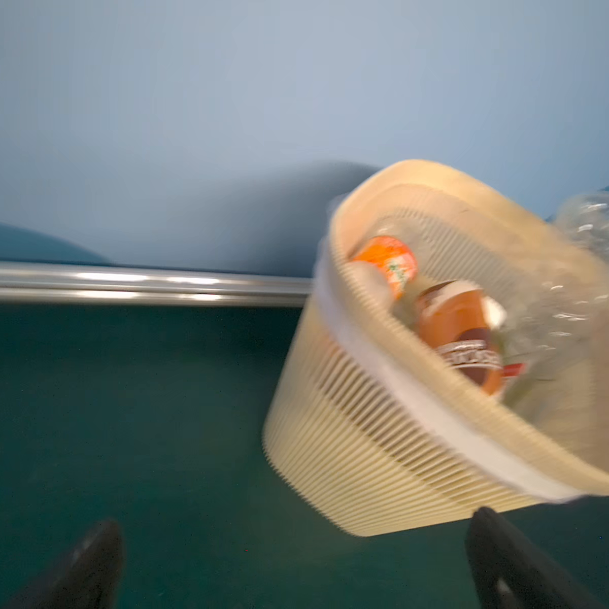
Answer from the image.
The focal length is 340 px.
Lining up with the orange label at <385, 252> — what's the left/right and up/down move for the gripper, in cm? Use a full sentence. Centering the claw on the orange label at <385, 252> means moving it 9.0 cm right and 0.8 cm up.
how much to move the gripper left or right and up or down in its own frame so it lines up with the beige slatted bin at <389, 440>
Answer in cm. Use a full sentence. To center the beige slatted bin at <389, 440> on the tool axis, the gripper moves 6.9 cm right and 7.8 cm down.
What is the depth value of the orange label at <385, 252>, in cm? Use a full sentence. The depth of the orange label at <385, 252> is 30.5 cm.
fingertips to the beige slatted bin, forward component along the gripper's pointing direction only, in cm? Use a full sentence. The forward offset of the beige slatted bin from the gripper's fingertips along the gripper's axis is 11.2 cm.
